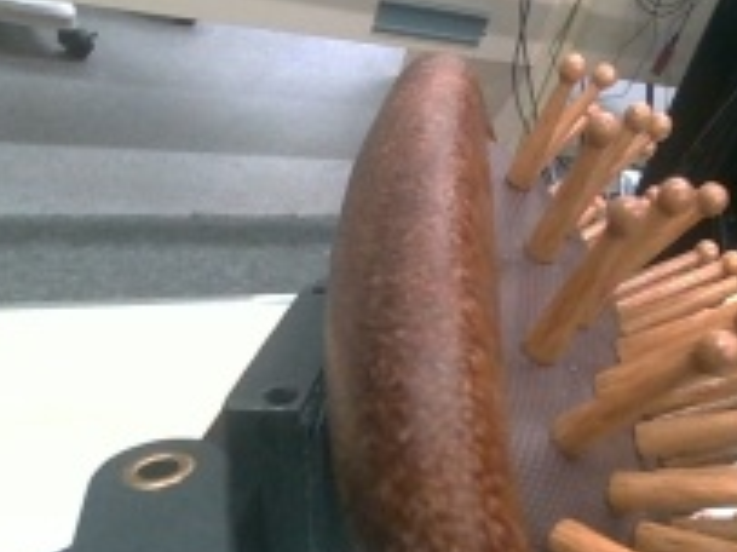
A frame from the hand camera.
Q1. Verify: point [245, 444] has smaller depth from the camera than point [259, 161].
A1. Yes.

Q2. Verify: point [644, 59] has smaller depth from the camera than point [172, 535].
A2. No.

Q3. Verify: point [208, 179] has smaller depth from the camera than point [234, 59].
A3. Yes.

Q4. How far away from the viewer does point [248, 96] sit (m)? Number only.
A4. 1.80

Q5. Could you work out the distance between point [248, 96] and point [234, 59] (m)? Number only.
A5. 0.17

